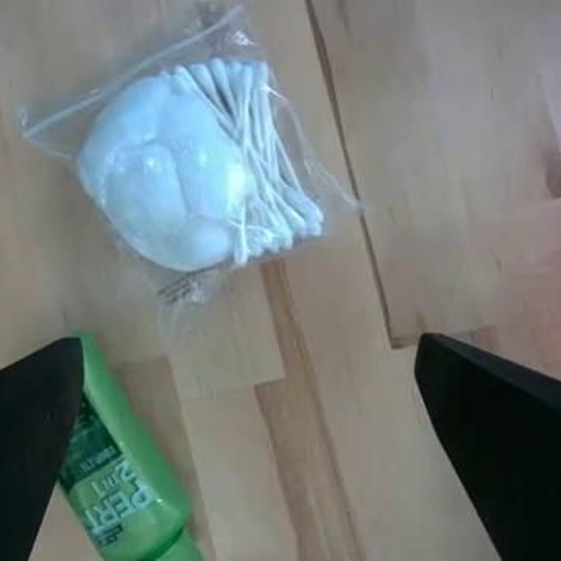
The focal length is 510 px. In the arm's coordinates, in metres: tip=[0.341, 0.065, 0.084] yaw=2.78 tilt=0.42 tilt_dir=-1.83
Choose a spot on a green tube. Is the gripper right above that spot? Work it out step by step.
Green tube: at (114, 466)
Going straight down, the gripper lands at: (251, 338)
Error right in the image ~ -0.047 m
Error up in the image ~ -0.042 m
Image right, in the arm's axes = (cos(yaw), sin(yaw)) = (cos(2.78), sin(2.78)) = (-0.935, 0.354)
Image up, in the arm's axes = (-sin(yaw), cos(yaw)) = (-0.354, -0.935)
Move = error right * image right + error up * image up = -0.047 * (-0.935, 0.354) + (-0.042) * (-0.354, -0.935) = (0.059, 0.023) m
Goal = tip + move = (0.341, 0.065) + (0.059, 0.023) = (0.400, 0.088) m
Length of the move = sqrt(0.059**2 + 0.023**2) = 0.063 m
Lined up (within 0.02 m)? 0.063 >= 0.02, so no
